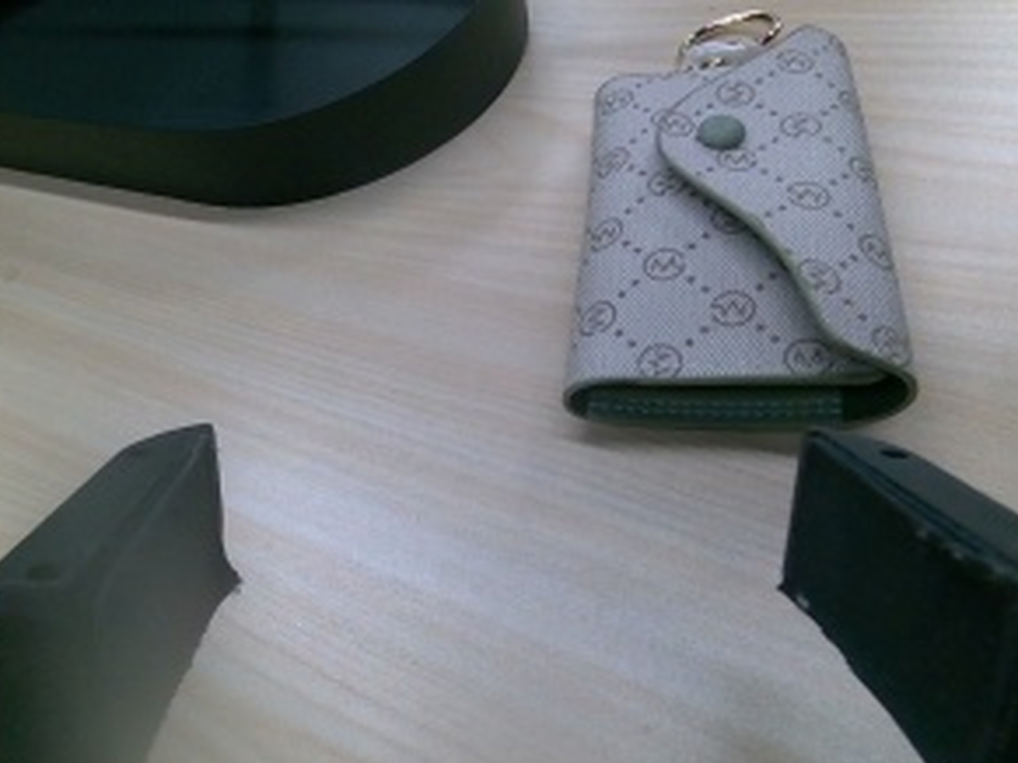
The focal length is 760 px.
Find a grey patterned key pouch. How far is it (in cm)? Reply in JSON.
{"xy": [739, 334], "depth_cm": 14.9}
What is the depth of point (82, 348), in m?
0.223
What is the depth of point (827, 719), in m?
0.127
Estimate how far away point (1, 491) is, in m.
0.199
